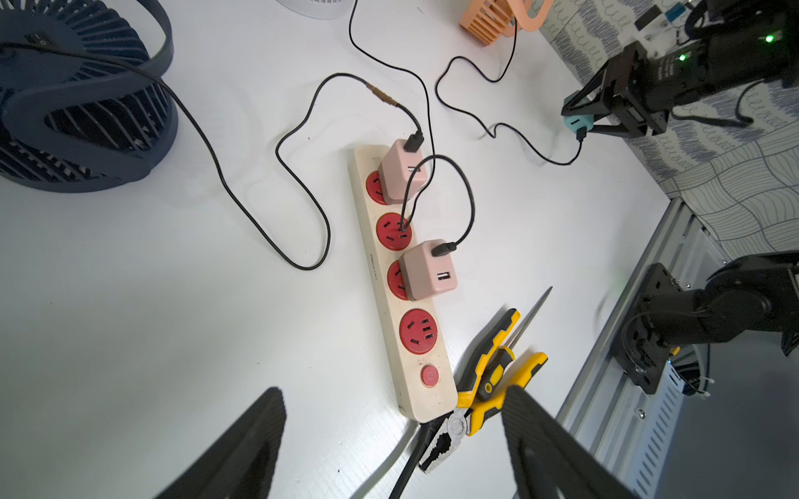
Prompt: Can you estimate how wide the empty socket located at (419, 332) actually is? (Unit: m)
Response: It measures about 0.035 meters.

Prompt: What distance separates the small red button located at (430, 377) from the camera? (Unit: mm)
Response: The small red button located at (430, 377) sits about 234 millimeters away.

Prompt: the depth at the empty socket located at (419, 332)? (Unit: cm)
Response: The camera is 24.3 centimeters from the empty socket located at (419, 332).

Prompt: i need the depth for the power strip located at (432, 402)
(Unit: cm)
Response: I'd estimate 23.0 centimeters.

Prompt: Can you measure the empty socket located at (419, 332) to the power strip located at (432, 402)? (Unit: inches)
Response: The distance is about 2.1 inches.

